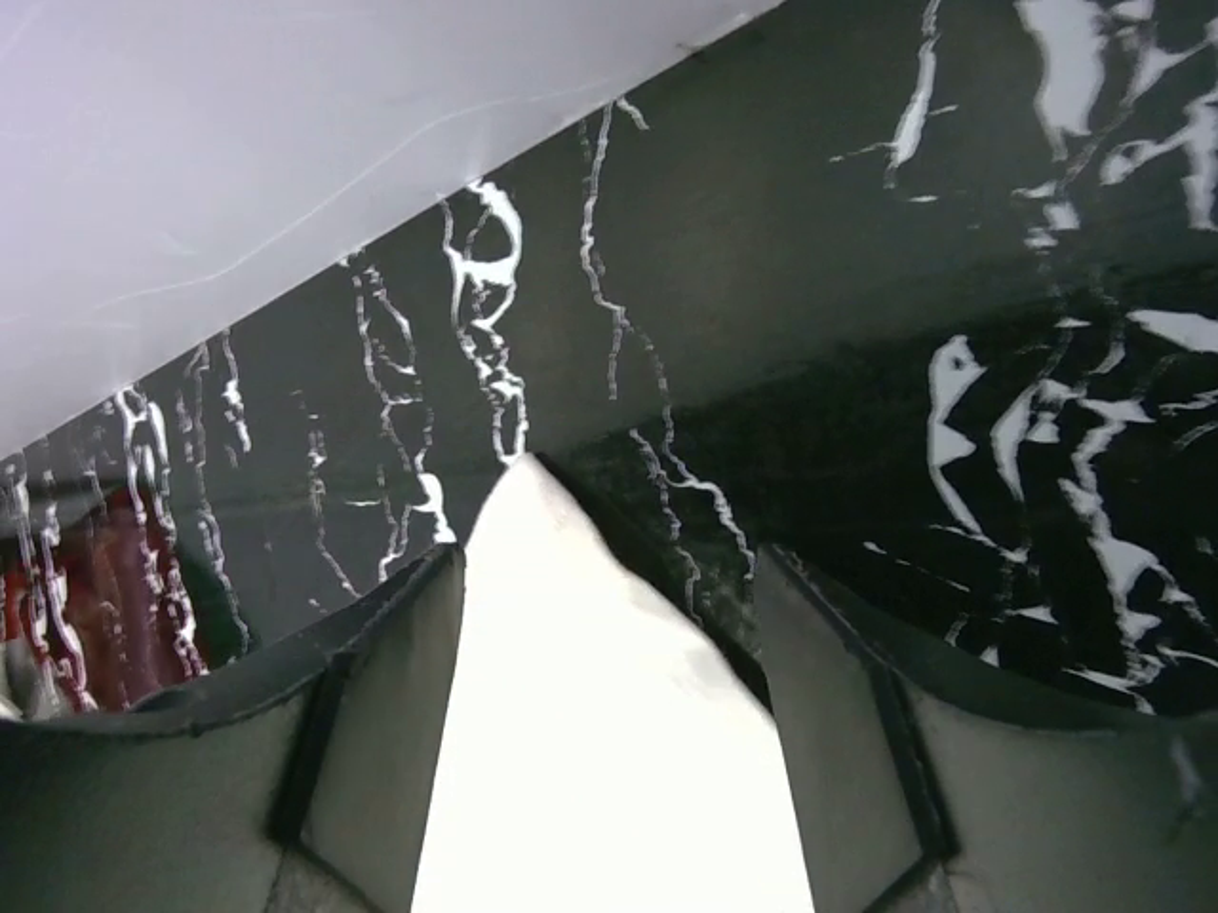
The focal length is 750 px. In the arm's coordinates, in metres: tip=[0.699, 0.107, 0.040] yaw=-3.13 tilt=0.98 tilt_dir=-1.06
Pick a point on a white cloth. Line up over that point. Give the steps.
White cloth: at (611, 778)
Spot straight below the gripper: (663, 547)
Gap right in the picture ≈ -0.016 m
Gap up in the picture ≈ -0.059 m
Picture right, in the arm's axes = (cos(yaw), sin(yaw)) = (cos(-3.13), sin(-3.13)) = (-1.000, -0.012)
Picture up, in the arm's axes = (-sin(yaw), cos(yaw)) = (0.012, -1.000)
Move = gap right * picture right + gap up * picture up = -0.016 * (-1.000, -0.012) + (-0.059) * (0.012, -1.000) = (0.015, 0.059) m
New position = tip + move = (0.699, 0.107) + (0.015, 0.059) = (0.714, 0.166) m
Length of the move = sqrt(0.015^2 + 0.059^2) = 0.061 m
Lined up before the move (within 0.02 m)? 0.061 >= 0.02, so no
